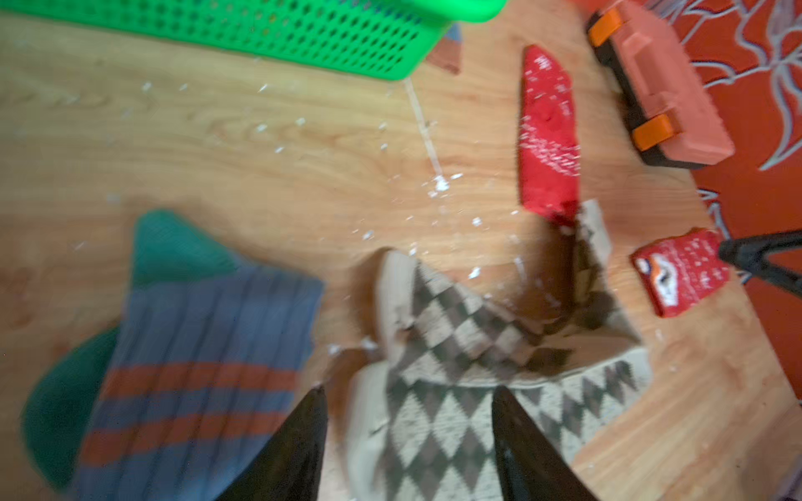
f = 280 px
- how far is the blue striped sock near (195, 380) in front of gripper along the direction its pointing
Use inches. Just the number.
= 0.8
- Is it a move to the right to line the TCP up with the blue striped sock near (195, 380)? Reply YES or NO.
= NO
